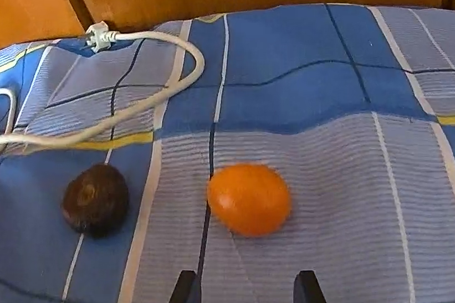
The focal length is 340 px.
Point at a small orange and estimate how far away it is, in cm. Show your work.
Location: (249, 198)
Edges: (207, 199), (290, 199)
Size in pixels = 290 - 207 = 83 px
Real size ≈ 3.8 cm
Distance = focal length * real size / size in pixels = 340 * 3.8 / 83 = 15.6 cm
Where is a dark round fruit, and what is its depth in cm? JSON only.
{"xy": [95, 200], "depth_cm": 16.7}
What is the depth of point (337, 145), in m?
0.175
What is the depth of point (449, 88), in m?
0.188
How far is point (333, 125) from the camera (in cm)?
18.3
